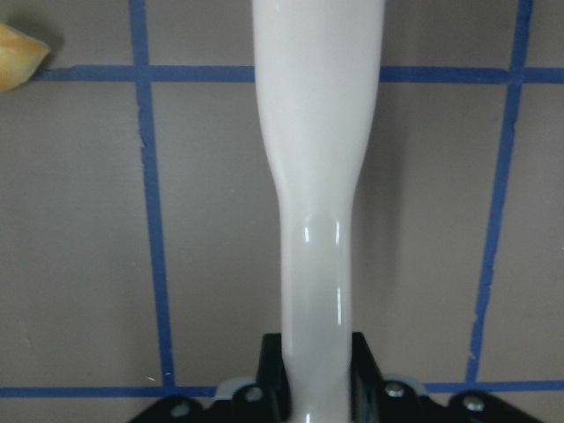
(1) How do the surface at (345, 248) and the surface at (62, 359) compare, which is closer to the camera? Answer in JSON.
Solution: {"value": "surface at (345, 248)"}
(2) I'd like the distance from the camera to the surface at (137, 250). Measure in centimeters. Answer in JSON.
Solution: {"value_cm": 28.7}
(3) ok so the surface at (8, 135) and the surface at (376, 411), which one is further away from the camera in this shot
Answer in JSON.
Solution: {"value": "surface at (8, 135)"}
(4) For this image, determine the depth of the surface at (109, 202). Measure in centimeters. Answer in JSON.
Solution: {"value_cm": 27.7}
(5) What depth would a depth sensor at the camera report for the surface at (187, 54) (centimeters)? Answer in JSON.
Solution: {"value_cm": 25.3}
